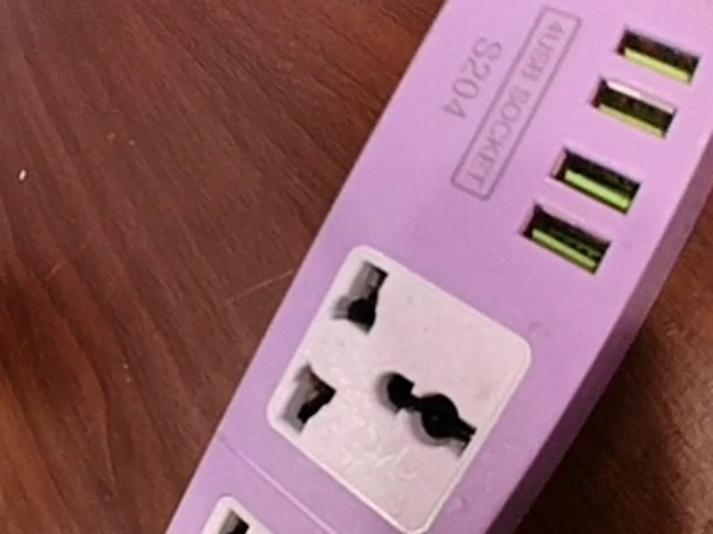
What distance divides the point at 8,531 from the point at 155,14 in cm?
18.3

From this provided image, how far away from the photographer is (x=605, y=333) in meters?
0.080

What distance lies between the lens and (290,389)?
10.2 centimetres

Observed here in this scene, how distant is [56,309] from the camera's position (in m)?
0.186

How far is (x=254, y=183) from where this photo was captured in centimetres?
15.3

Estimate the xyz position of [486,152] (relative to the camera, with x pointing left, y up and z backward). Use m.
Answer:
(-0.019, 0.017, -0.093)

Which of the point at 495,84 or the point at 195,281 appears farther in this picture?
the point at 195,281

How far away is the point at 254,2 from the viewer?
16.6cm

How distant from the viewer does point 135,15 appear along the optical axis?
0.634ft

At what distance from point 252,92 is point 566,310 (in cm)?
10.7

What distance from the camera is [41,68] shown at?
0.219m

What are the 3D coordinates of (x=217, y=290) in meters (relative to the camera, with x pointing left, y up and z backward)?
(0.034, -0.006, -0.153)

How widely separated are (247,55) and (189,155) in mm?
31

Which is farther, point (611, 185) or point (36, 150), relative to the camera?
point (36, 150)

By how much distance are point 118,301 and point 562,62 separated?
13.4cm

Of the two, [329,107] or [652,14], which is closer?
[652,14]

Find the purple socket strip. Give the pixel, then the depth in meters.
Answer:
[465, 310], 0.090 meters

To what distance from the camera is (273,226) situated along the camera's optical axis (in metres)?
0.148
